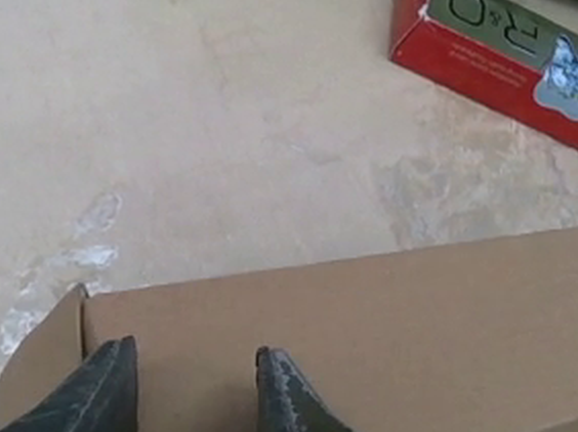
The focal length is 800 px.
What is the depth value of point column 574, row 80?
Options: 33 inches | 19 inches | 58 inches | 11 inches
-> 19 inches
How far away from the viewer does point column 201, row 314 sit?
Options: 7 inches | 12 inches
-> 7 inches
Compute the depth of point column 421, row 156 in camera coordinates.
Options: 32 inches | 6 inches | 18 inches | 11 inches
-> 18 inches
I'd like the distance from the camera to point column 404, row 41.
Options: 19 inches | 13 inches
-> 19 inches
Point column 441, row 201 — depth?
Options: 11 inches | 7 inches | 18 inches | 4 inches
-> 18 inches
